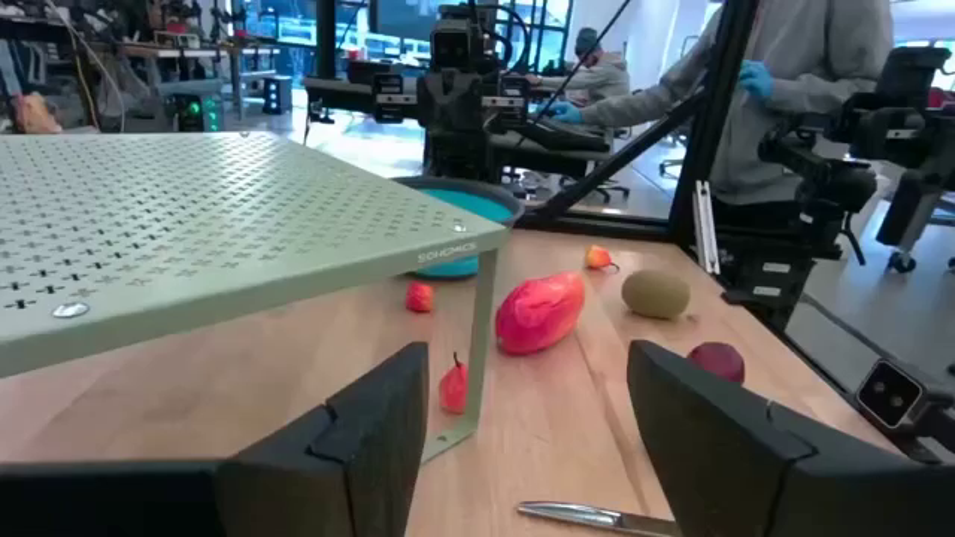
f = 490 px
Q1. left or right of the jaws: the knife
A1. right

Q2. Sideways adjustment for the red fruit @ column 539, row 312, in mm? A rough figure will do. Say it as you would aloud.
A2. forty millimetres to the right

Q3. fingertips to the red fruit @ column 539, row 312, forward component along the tool axis only, in mm? A rough figure will do. Say it as you would aloud.
A3. two hundred eighty-nine millimetres

Q4. camera view, up or down, to get the fingers pointed at the knife
A4. down

